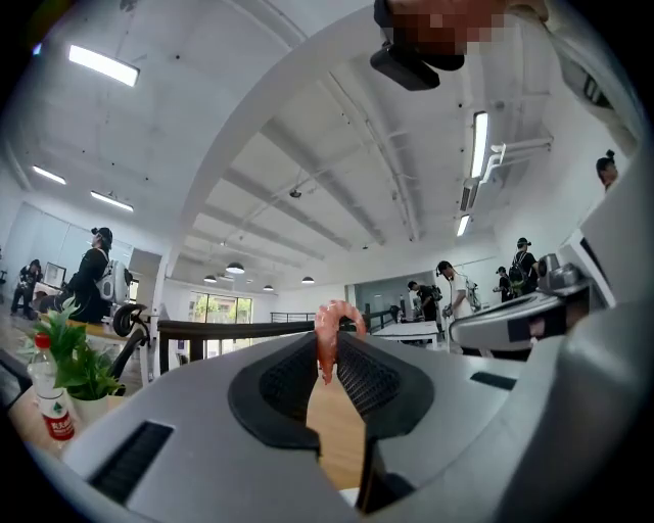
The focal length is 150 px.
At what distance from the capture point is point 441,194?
3.053m

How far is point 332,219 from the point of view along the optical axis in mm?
4420

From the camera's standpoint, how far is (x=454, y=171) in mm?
2351

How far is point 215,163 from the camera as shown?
0.937 m

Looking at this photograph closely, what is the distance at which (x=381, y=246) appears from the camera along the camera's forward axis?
5.729 meters

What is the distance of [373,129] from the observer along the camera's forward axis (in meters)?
1.776

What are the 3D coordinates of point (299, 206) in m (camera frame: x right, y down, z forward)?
(-0.667, -1.376, 3.840)

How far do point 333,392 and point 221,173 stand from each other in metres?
1.622

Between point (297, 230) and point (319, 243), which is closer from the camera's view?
point (297, 230)

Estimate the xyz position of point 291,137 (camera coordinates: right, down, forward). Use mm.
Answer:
(-547, -1980, 2075)

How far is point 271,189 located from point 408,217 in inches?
140.51

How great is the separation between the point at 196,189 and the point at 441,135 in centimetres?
344.1

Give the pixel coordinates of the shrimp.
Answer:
(330, 332)

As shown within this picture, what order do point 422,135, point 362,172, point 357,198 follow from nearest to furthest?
point 422,135
point 362,172
point 357,198

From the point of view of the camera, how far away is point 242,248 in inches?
200.07

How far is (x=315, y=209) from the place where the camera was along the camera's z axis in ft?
13.096

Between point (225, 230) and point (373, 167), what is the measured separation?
14.287ft

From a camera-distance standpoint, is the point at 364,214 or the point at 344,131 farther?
the point at 364,214
